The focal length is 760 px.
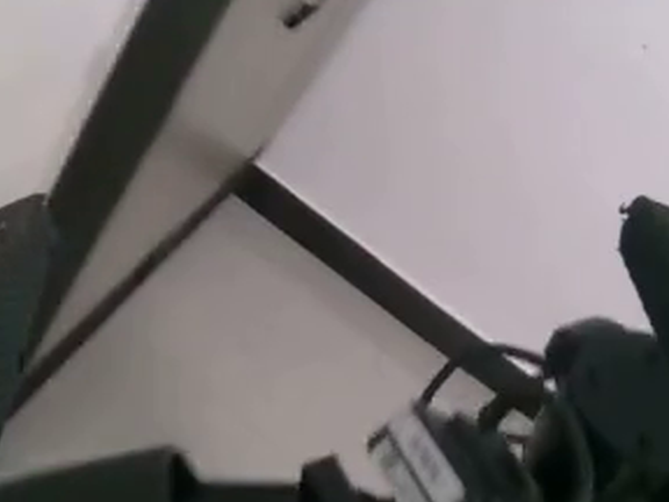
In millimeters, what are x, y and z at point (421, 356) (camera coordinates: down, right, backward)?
(171, 137, -1235)

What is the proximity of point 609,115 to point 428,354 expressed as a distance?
1.527 ft

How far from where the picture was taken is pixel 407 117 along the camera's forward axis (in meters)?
1.08

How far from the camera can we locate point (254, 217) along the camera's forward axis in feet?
4.04

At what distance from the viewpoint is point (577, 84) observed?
1005 millimetres

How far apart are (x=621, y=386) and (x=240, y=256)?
94.4cm

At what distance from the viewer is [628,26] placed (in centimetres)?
96.0

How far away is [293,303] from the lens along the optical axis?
1.16 m

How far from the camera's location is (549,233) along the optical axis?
3.637 feet

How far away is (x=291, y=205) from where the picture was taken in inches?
46.96

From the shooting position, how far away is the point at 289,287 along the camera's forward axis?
117.5 centimetres

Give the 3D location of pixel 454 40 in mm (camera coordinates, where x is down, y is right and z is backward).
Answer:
(-278, 156, -1016)

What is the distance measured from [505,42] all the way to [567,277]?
356mm

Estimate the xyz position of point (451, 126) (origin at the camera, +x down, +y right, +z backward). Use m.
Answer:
(-0.173, 0.160, -1.069)

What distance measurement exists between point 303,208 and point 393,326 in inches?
9.61

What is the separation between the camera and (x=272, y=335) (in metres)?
1.10
